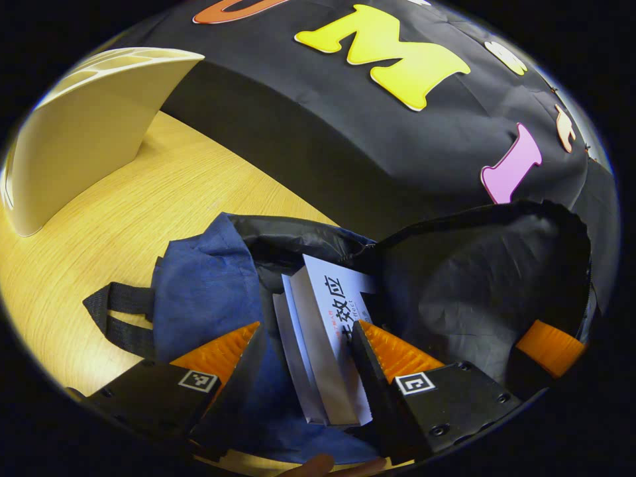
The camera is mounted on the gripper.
<question>I'd like the distance from the camera to the spot at column 297, row 105.
(A) 33 centimetres (B) 103 centimetres (C) 71 centimetres (D) 48 centimetres</question>
<answer>(A)</answer>
<question>Let me check the distance from the spot at column 225, row 189 to the spot at column 413, row 363.
(A) 102 centimetres (B) 70 centimetres (C) 49 centimetres (D) 34 centimetres</question>
<answer>(D)</answer>
<question>Do you think the spot at column 309, row 129 or the spot at column 206, row 291 is closer to the camera?
(A) the spot at column 206, row 291 (B) the spot at column 309, row 129</question>
<answer>(A)</answer>
<question>Let me know the depth of the spot at column 295, row 197.
(A) 46 centimetres (B) 115 centimetres (C) 29 centimetres (D) 73 centimetres</question>
<answer>(A)</answer>
<question>What's the camera's distance to the spot at column 225, row 189?
(A) 49 centimetres (B) 30 centimetres (C) 80 centimetres</question>
<answer>(B)</answer>
<question>Out of the spot at column 413, row 363 and the spot at column 218, row 99, which is closer in?
(A) the spot at column 218, row 99 (B) the spot at column 413, row 363</question>
<answer>(B)</answer>
<question>How far apart, point to point, are the spot at column 309, row 129 and the spot at column 206, row 291?
(A) 178 centimetres (B) 17 centimetres (C) 81 centimetres (D) 37 centimetres</question>
<answer>(D)</answer>
